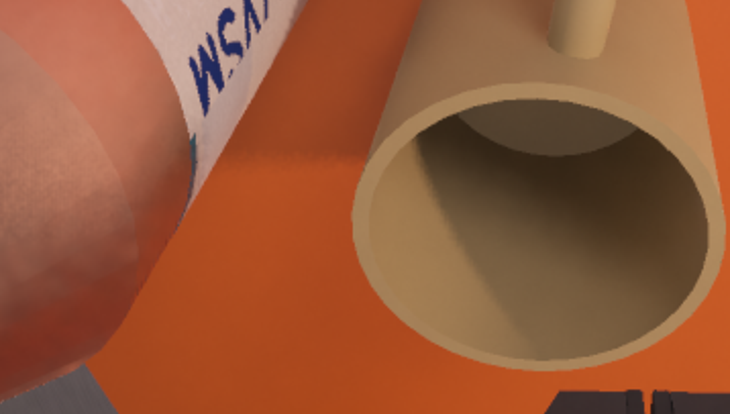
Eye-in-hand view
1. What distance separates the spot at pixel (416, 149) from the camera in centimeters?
21.0 centimetres
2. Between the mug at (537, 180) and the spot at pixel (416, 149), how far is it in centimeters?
3.8 centimetres
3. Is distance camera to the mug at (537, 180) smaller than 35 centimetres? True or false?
True
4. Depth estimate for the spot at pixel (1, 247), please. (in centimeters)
10.3 centimetres
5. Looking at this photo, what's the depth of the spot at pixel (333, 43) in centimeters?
23.7 centimetres
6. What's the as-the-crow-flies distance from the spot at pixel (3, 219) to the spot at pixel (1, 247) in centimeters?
0.3 centimetres
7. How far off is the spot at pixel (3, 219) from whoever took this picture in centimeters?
10.2 centimetres
